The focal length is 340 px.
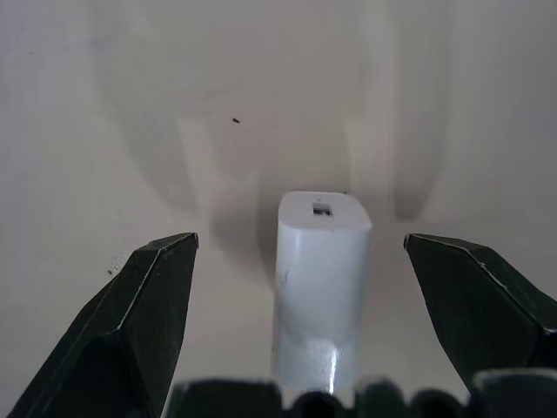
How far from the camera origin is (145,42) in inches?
4.02

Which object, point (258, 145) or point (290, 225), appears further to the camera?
point (258, 145)

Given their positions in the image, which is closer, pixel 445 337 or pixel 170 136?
pixel 445 337

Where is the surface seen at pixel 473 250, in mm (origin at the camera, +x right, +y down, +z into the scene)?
(45, 9, 76)

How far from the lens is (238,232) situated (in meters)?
0.122

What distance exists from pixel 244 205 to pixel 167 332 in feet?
0.175

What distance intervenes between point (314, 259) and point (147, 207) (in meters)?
0.065

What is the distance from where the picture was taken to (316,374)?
0.093m

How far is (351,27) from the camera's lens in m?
0.099

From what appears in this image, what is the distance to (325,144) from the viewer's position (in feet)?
0.365

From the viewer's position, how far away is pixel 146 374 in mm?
65

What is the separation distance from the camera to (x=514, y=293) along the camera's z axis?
6.5 centimetres

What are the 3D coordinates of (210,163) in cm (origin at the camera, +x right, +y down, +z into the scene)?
(-2.1, -1.5, 11.4)

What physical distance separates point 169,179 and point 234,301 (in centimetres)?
5.1

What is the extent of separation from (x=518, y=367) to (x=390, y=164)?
0.066 metres

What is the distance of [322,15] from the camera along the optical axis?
0.322 feet

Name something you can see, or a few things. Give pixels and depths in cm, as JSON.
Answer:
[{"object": "white charger", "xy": [321, 279], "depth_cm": 8.7}]

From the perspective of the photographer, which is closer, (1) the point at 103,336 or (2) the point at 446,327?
(1) the point at 103,336
